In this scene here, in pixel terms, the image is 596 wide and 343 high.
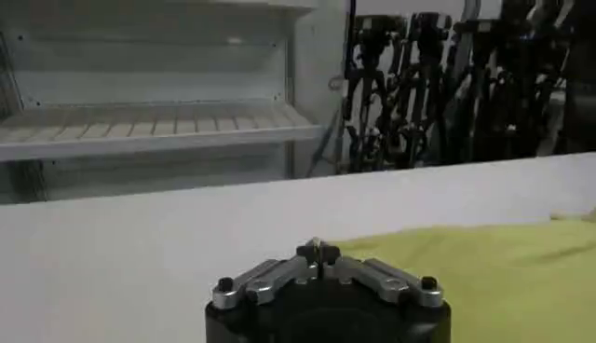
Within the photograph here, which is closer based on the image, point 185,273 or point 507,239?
point 185,273

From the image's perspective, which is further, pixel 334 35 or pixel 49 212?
pixel 334 35

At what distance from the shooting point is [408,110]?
1.24 meters

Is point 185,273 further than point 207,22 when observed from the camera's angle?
No

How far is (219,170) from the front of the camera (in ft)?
4.13

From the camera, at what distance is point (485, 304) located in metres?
0.26

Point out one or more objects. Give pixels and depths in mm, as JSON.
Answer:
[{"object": "shirt", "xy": [485, 274], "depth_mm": 293}]

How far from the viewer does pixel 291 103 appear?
118.2 cm

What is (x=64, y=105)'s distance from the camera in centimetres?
102.6

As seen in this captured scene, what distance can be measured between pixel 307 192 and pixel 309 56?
683mm

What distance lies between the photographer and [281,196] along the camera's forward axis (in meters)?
0.42

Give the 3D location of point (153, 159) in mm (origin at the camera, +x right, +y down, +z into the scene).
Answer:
(-554, -60, 1165)

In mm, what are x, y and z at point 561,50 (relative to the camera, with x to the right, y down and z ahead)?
(1008, -480, 1176)

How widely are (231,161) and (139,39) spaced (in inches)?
20.95

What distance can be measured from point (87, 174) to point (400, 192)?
44.30 inches

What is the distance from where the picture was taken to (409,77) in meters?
1.12

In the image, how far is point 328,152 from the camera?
0.93 m

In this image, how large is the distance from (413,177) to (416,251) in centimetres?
20.9
